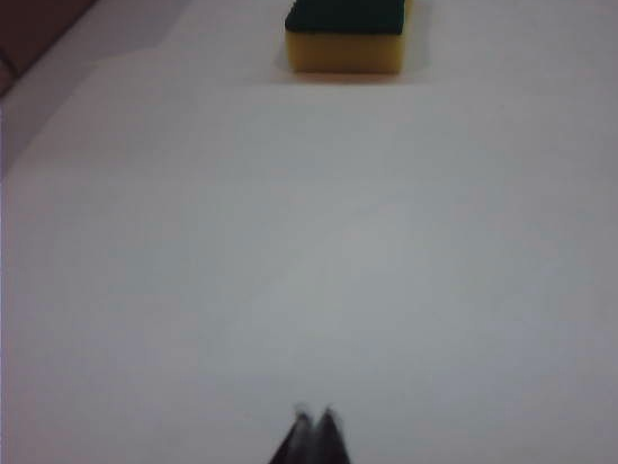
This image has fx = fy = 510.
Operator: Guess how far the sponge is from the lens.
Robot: Roughly 31 cm.
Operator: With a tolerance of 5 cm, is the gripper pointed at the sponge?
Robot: Yes.
